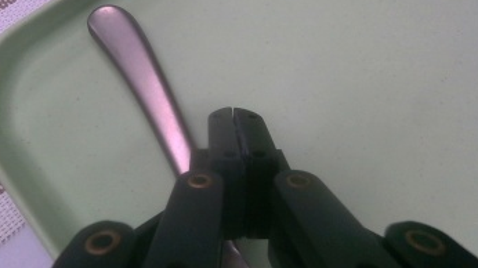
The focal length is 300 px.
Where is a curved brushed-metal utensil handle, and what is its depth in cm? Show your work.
Position in the image: (113, 28)
Endpoints: (134, 94), (164, 76)
Apparent size = √((164 − 134)² + (94 − 76)²) = 35 px
True size ≈ 1.4 cm
Distance from the camera = focal length × true size ÷ apparent size = 300 × 1.4 ÷ 35 = 12.0 cm
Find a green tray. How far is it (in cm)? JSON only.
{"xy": [319, 37], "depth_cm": 12.9}
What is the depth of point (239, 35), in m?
0.128
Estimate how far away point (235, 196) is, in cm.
7.4
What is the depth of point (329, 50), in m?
0.128
